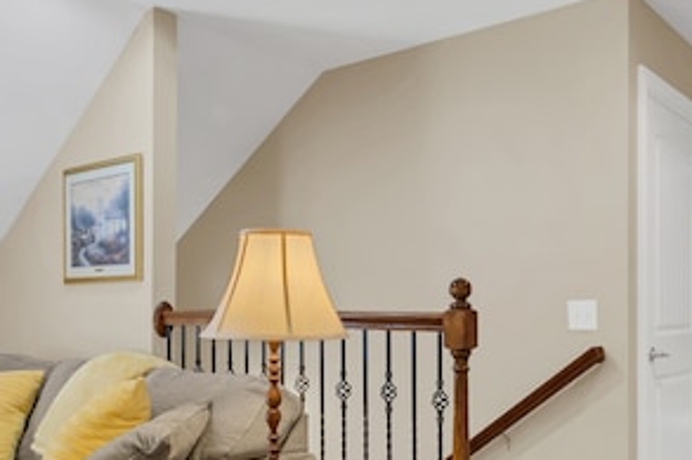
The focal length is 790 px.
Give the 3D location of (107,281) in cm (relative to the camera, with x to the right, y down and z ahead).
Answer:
(-107, 24, 359)

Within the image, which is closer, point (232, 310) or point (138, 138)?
point (232, 310)

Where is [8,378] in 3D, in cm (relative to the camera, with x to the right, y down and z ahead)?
(-133, 59, 312)

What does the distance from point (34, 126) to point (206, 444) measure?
2.09 m

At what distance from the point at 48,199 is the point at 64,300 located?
531mm

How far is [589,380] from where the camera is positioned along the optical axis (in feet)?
10.1

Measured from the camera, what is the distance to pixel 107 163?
3.62 meters

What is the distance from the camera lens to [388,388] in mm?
2435

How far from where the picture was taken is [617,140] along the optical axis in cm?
312

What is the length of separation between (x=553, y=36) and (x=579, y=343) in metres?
1.29

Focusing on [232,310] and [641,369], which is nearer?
[232,310]

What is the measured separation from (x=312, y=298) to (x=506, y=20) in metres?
2.06

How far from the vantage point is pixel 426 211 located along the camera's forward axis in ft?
12.4

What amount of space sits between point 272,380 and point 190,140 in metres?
2.54

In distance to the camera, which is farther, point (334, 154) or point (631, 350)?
point (334, 154)

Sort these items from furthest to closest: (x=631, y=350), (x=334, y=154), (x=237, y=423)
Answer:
(x=334, y=154), (x=631, y=350), (x=237, y=423)

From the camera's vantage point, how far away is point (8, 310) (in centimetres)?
417

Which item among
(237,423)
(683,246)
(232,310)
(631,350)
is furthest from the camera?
(683,246)

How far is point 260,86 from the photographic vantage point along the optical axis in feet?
13.8

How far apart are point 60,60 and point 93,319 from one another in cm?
115

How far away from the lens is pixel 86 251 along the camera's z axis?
369cm

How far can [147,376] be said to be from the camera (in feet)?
9.15

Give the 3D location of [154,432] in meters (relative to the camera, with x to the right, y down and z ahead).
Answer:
(-0.50, 0.53, 2.04)
